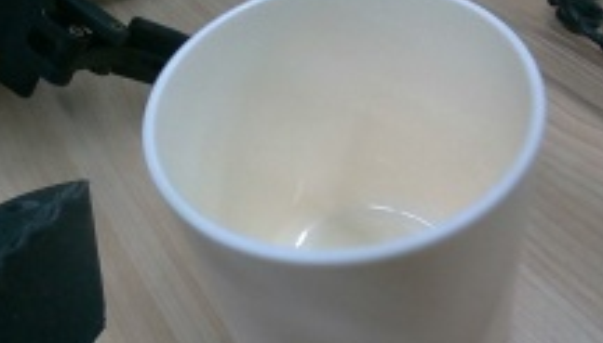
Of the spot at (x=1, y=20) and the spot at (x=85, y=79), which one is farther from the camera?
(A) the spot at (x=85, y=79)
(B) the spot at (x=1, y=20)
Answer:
A
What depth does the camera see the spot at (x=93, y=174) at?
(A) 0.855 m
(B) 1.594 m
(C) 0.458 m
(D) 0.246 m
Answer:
D
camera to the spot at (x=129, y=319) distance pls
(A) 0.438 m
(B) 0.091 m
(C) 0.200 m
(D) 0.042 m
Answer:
C
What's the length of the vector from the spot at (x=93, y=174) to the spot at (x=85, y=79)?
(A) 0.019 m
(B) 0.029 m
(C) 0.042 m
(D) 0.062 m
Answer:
D
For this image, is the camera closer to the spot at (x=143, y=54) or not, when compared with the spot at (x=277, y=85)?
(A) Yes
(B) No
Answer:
B
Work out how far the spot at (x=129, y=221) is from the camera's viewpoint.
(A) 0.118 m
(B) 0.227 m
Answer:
B
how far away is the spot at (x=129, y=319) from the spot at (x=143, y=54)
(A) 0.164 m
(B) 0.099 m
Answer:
B
